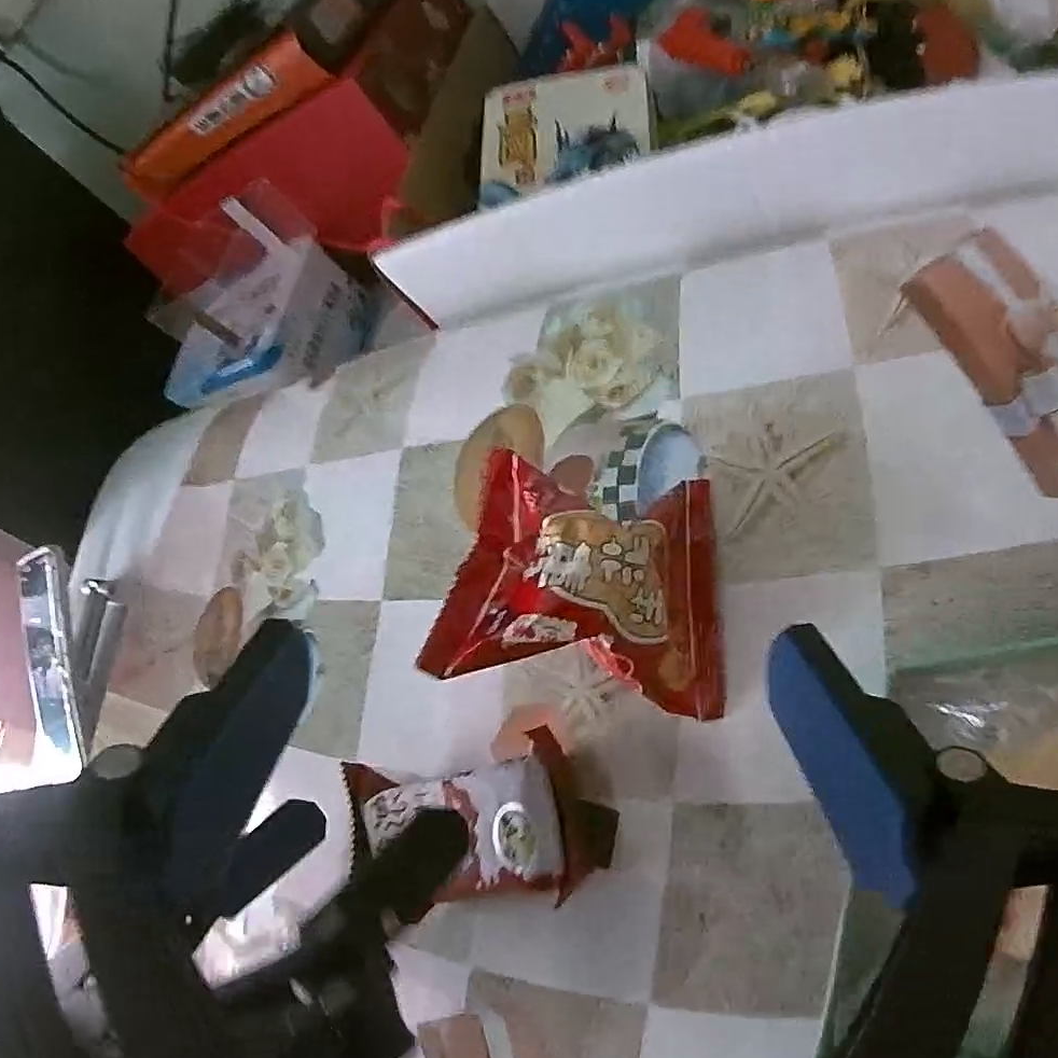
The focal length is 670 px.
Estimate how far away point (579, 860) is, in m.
0.17
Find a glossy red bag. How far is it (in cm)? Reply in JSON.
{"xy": [553, 571], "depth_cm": 16.6}
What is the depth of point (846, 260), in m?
0.22
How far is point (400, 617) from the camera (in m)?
0.25
